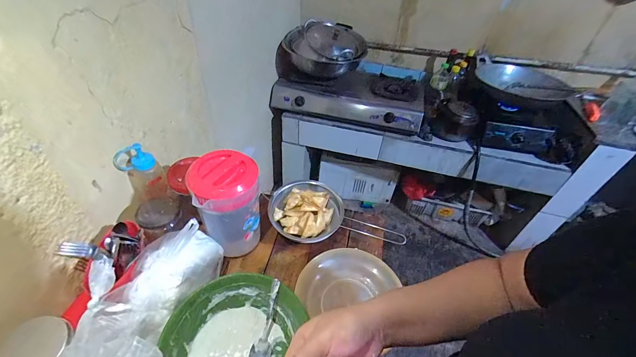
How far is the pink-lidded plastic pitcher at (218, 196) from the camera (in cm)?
61.6
